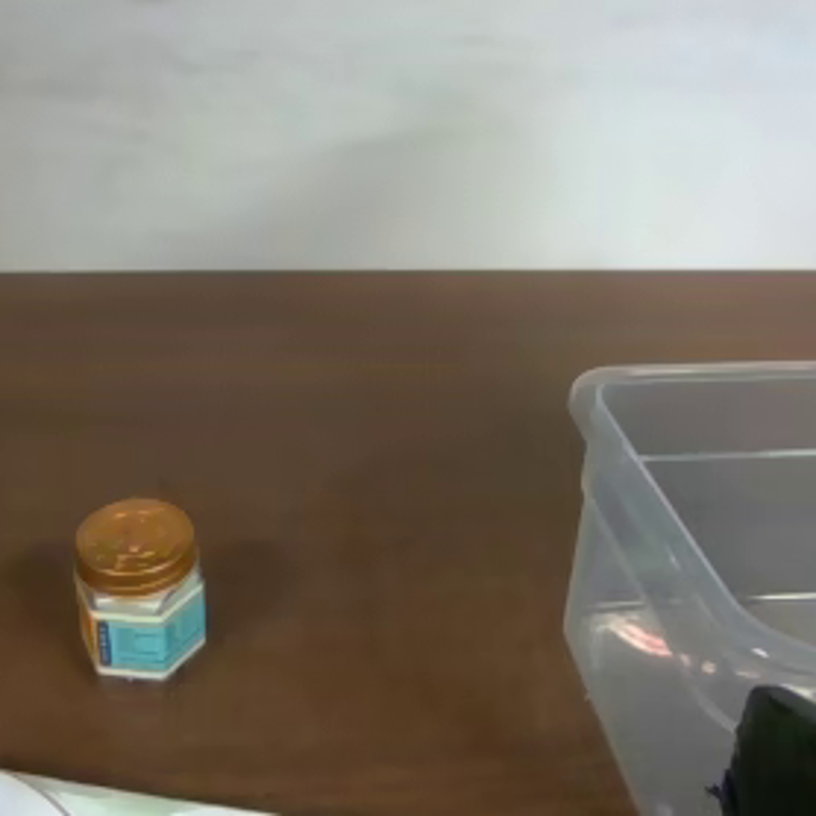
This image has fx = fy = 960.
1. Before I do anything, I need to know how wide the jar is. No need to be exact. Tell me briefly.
Close to 41 mm.
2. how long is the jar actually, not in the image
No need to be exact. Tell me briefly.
Maybe 60 mm.
